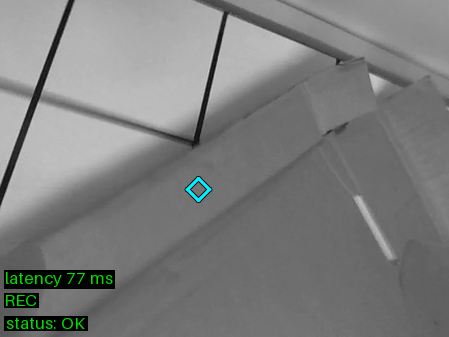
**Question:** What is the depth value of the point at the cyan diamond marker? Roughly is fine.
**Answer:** 26cm, roughly.

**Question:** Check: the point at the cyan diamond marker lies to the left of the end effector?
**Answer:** yes

